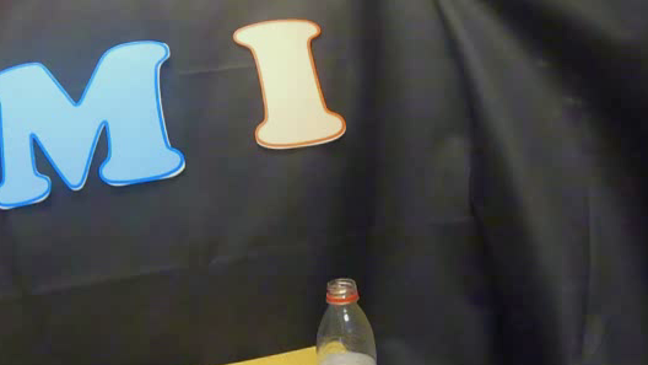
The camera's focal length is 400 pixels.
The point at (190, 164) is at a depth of 63 centimetres.
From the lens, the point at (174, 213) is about 61 centimetres away.
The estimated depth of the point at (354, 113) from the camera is 75 centimetres.
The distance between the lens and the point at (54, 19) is 56 centimetres.
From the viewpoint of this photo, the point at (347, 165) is 73 centimetres away.
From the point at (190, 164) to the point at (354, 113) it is 32 centimetres.
